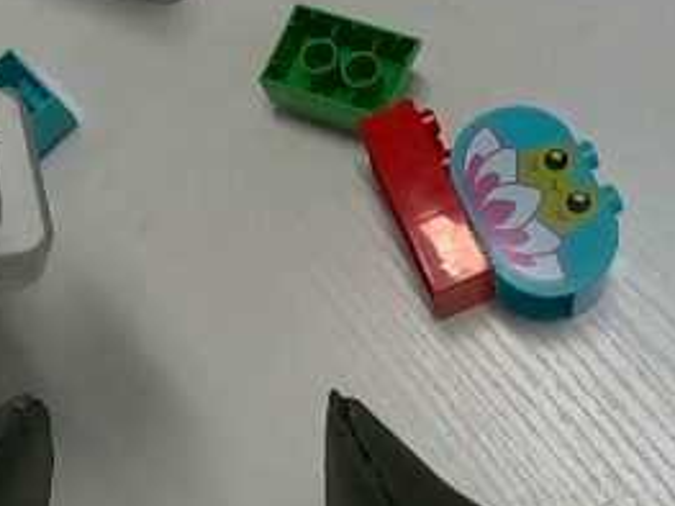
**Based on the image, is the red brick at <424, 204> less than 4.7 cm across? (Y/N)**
Y

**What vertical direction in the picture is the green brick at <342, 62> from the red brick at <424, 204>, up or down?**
up

